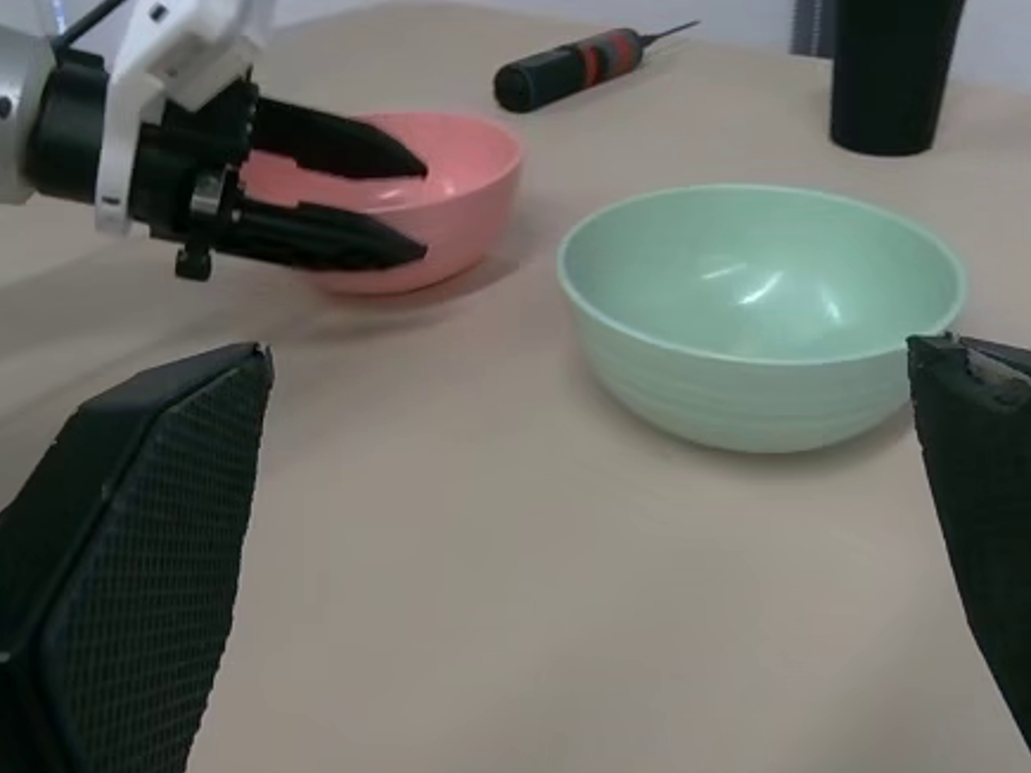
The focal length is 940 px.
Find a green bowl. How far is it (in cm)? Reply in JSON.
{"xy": [754, 299], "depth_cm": 35.0}
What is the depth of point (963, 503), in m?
0.087
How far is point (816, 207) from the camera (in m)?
0.349
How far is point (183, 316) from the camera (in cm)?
39.6
